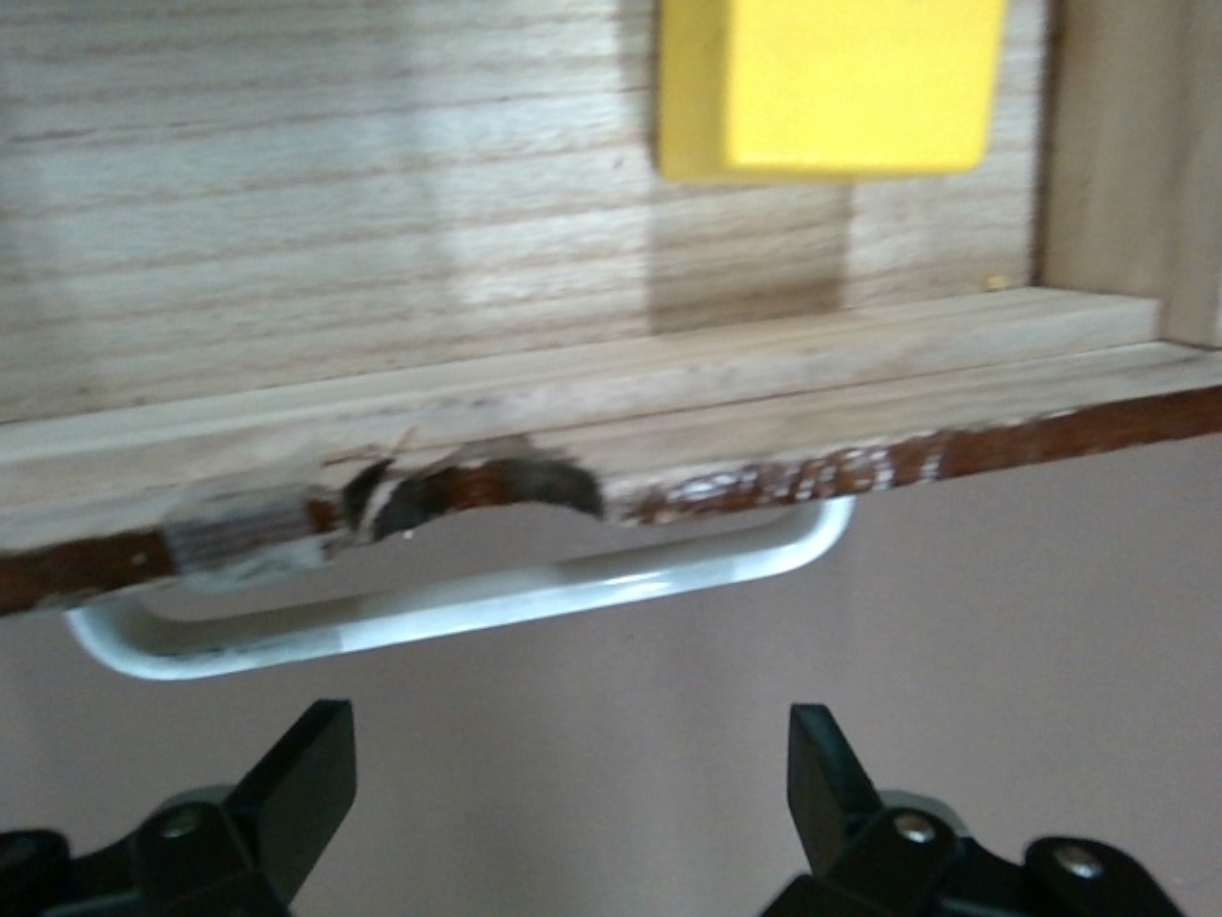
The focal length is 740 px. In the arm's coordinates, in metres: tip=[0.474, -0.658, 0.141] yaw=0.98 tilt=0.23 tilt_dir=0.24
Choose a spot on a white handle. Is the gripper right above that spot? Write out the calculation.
White handle: pixel (142, 644)
Going straight down, the gripper lands at: (530, 531)
Gap right in the picture ≈ -0.085 m
Gap up in the picture ≈ 0.031 m, ignoring height (the point only appears below the landing spot because of the viewpoint)
Picture right, in the arm's axes = (cos(yaw), sin(yaw)) = (cos(0.98), sin(0.98)) = (0.557, 0.830)
Picture up, in the arm's axes = (-sin(yaw), cos(yaw)) = (-0.830, 0.557)
Move = gap right · picture right + gap up · picture up = -0.085 · (0.557, 0.830) + 0.031 · (-0.830, 0.557) = (-0.073, -0.053) m
Target = tip + move = (0.474, -0.658) + (-0.073, -0.053) = (0.401, -0.711) m
Distance to move = √((-0.073)² + (-0.053)²) = 0.090 m
Lined up (within 0.02 m)? 0.090 ≥ 0.02, so no
